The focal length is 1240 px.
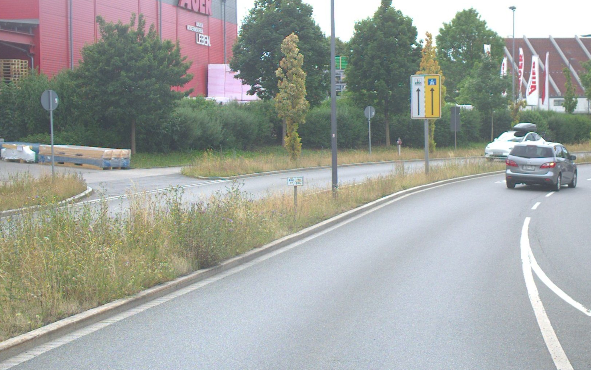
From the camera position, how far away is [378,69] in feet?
250

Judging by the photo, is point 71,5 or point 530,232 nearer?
point 530,232

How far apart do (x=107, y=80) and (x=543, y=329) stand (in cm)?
4317

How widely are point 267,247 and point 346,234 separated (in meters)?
4.30

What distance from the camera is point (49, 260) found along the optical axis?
42.1 ft

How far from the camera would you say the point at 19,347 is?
386 inches

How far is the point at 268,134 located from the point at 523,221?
37.6 m

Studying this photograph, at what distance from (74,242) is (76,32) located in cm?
5198

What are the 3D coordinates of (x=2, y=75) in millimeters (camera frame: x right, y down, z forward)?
(-14751, -5464, 62513)

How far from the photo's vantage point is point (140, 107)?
178ft

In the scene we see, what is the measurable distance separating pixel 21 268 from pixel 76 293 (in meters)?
1.05

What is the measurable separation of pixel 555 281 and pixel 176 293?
230 inches

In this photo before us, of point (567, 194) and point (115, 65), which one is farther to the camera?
point (115, 65)

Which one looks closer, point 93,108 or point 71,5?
point 93,108

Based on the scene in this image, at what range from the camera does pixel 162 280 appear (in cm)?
1397

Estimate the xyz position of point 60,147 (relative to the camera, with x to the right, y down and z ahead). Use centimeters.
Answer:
(-966, -155, 5107)

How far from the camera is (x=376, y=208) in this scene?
29.1 m

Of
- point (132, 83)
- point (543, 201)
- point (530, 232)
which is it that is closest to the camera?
point (530, 232)

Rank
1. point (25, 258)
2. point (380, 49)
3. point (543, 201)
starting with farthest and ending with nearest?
point (380, 49) > point (543, 201) > point (25, 258)

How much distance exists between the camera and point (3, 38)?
57223mm

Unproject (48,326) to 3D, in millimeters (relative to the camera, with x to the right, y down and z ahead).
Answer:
(-2191, 1247, 11029)

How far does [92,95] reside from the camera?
182 feet

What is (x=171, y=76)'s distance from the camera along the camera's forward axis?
5440 centimetres
